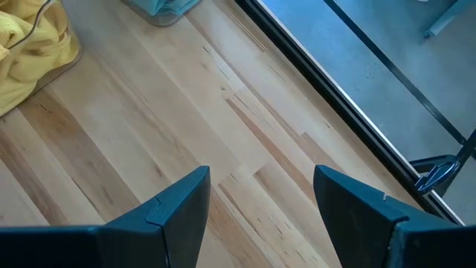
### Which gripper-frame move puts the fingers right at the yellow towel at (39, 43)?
left: 24.4 cm, then up: 5.7 cm, then forward: 19.5 cm

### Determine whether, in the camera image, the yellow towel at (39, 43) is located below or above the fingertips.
above

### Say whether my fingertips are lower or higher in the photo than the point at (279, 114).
lower

